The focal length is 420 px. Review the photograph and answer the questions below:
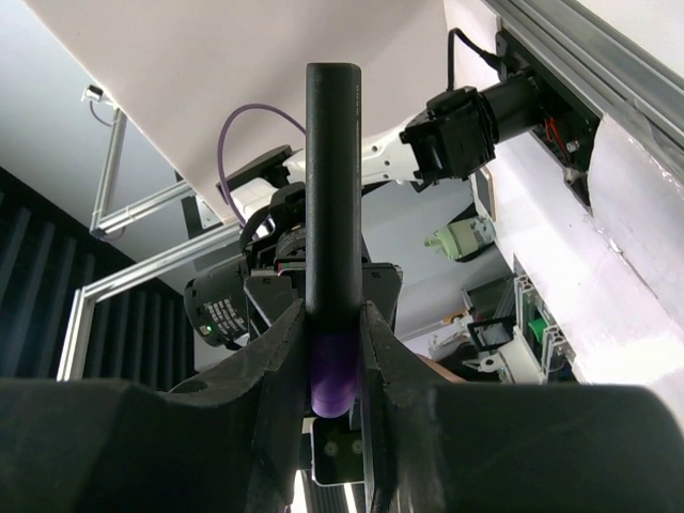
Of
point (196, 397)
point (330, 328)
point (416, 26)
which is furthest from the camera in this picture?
point (416, 26)

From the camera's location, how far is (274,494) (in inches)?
3.10

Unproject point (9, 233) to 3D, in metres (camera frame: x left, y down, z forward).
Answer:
(1.978, -0.115, 2.396)

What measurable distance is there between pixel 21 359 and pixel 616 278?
2.776 metres

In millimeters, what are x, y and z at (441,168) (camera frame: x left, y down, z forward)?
(-98, -92, 452)

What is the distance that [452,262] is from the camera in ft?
9.519

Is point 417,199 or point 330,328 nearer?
point 330,328

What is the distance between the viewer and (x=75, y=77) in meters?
2.056

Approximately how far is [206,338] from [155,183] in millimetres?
2609

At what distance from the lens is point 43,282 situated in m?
2.586

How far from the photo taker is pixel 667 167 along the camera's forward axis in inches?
12.28

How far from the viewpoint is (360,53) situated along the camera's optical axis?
27.02 inches

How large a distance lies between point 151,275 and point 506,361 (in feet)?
2.762

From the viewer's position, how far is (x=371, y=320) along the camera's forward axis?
11.8cm

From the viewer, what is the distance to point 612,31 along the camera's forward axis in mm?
318

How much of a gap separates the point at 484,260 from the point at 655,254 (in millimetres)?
2622

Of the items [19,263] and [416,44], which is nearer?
[416,44]

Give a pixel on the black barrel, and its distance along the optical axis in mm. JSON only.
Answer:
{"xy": [332, 182], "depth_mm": 113}
